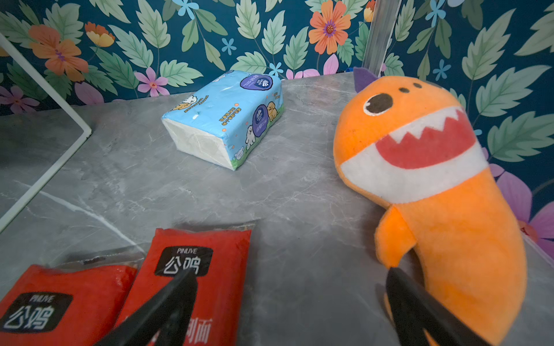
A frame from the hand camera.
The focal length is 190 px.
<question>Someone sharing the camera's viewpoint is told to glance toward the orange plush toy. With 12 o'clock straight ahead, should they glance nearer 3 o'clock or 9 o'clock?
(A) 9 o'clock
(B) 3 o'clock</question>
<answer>(B)</answer>
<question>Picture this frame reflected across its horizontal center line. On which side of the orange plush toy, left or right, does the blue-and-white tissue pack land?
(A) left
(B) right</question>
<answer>(A)</answer>
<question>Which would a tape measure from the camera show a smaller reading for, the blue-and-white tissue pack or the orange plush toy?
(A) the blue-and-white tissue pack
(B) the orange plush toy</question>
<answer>(B)</answer>
